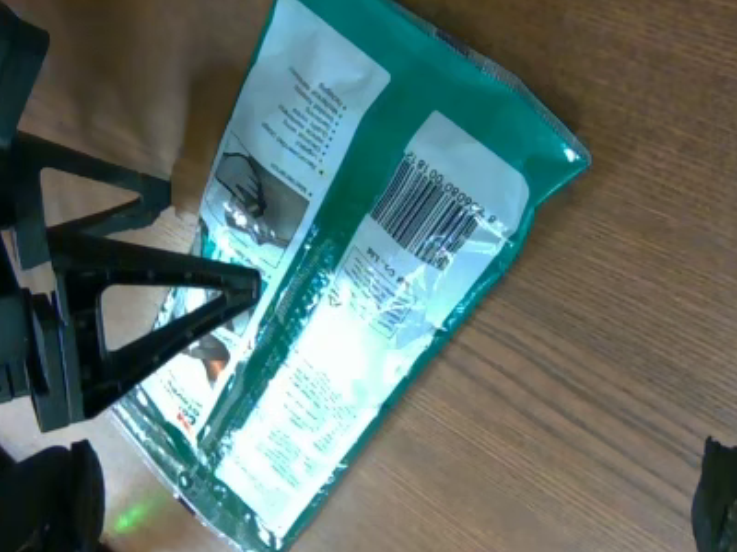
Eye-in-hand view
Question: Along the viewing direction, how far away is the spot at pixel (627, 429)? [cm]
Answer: 21.2 centimeters

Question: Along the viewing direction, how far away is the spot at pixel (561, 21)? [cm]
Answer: 18.9 centimeters

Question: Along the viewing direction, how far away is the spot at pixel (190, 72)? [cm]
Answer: 28.8 centimeters

